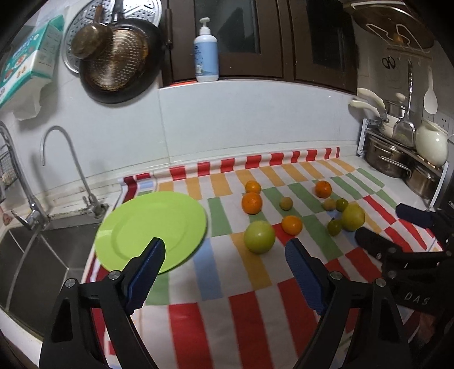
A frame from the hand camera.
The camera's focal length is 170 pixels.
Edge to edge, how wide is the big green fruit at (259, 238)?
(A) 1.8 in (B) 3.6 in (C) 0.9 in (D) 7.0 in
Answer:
A
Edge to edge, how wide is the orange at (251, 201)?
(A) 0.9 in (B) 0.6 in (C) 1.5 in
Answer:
C
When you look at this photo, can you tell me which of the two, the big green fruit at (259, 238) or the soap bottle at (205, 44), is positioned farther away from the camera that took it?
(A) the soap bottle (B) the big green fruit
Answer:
A
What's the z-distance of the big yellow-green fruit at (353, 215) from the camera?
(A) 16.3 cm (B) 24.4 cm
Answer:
B
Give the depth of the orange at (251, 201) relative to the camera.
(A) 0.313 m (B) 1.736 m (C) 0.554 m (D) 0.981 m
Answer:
A
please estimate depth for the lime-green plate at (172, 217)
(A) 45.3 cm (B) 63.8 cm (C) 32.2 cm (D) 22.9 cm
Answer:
C
